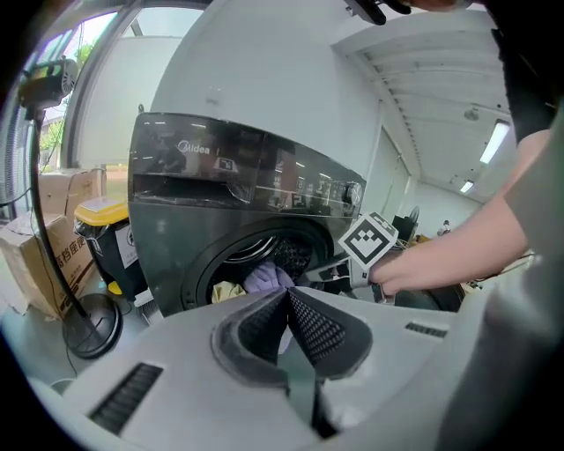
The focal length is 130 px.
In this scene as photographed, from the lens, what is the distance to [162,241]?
0.572ft

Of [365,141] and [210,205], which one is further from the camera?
[365,141]

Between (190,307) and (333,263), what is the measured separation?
0.347 meters

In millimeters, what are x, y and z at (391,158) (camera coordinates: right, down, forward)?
(2318, -1368, 2215)

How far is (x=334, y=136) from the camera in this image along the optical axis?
1.154m

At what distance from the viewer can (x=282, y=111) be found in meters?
0.840

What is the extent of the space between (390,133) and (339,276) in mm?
3165

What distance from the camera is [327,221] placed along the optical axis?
0.334 m

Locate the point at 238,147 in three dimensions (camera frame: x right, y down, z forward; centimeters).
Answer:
(-6.7, -11.2, 18.0)

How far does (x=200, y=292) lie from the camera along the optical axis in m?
0.252

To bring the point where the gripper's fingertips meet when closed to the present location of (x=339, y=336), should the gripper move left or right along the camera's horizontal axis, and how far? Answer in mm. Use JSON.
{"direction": "right", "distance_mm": 20}

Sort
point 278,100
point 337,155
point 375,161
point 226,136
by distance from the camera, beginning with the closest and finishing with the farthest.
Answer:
point 226,136 < point 278,100 < point 337,155 < point 375,161

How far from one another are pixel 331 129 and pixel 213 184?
4.538 feet

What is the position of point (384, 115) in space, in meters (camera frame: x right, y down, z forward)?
(1.655, -1.736, 1.498)

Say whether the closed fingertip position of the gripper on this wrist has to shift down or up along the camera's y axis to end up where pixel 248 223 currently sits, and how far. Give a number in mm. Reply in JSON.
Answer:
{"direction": "up", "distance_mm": 51}

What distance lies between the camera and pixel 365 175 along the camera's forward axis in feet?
5.446

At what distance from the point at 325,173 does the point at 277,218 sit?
0.145m

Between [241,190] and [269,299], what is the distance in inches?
6.70

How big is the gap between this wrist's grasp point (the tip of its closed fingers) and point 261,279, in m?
0.371

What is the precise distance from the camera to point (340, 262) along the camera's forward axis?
8.98 inches

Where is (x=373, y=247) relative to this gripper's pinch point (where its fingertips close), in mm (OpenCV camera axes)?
(127, -16, 65)

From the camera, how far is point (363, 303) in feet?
0.208

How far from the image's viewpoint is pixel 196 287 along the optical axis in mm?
244

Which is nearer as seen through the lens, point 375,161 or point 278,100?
point 278,100

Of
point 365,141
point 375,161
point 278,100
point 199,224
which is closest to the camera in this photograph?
point 199,224

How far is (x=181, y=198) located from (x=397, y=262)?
0.344 meters

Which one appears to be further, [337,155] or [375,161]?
[375,161]
